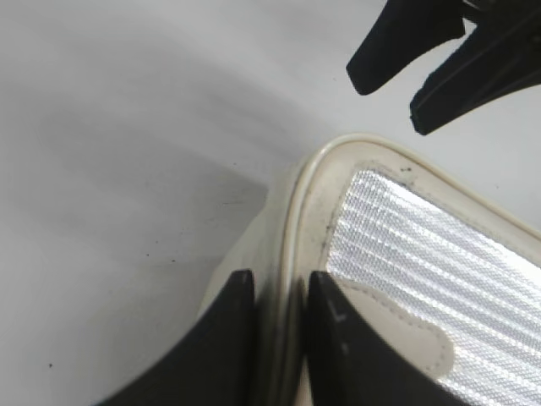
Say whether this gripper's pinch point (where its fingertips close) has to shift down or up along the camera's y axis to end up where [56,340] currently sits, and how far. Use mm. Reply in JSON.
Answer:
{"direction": "down", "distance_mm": 50}

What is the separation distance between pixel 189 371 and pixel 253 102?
286mm

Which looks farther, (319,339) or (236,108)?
(236,108)

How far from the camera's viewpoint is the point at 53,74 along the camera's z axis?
1.003 ft

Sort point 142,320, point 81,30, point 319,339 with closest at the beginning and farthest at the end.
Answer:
point 319,339 → point 142,320 → point 81,30

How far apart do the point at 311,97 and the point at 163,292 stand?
198 millimetres

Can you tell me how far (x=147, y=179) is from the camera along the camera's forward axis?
0.957 ft

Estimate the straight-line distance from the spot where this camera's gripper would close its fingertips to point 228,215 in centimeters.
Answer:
17.8

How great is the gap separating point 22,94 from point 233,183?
0.521ft

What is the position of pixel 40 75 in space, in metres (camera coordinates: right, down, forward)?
(-0.166, -0.082, 0.303)

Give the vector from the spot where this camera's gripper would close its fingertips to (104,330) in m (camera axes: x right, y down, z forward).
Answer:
(-0.101, 0.048, 0.128)

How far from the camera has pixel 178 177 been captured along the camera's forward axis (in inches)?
11.74

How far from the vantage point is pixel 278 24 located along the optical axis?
0.381 metres

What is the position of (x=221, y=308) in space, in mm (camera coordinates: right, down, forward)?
(-11, 27, 94)

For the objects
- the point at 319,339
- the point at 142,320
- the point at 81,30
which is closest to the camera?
the point at 319,339

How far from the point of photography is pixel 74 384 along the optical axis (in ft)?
0.761

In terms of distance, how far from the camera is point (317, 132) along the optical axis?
0.340 metres

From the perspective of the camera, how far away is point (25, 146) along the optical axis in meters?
0.278

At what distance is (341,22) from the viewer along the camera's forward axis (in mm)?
402

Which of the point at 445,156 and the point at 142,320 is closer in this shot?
the point at 142,320

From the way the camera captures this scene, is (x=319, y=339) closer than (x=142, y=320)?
Yes

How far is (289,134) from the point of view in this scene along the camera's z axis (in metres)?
0.333

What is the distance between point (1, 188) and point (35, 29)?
0.133 metres

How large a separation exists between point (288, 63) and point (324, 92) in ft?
0.135

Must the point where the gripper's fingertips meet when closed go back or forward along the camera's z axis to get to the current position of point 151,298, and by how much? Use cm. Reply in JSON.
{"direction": "forward", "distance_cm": 14.2}

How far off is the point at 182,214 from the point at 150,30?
0.162m

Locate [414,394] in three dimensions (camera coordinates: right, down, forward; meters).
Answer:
(0.022, 0.032, 0.064)
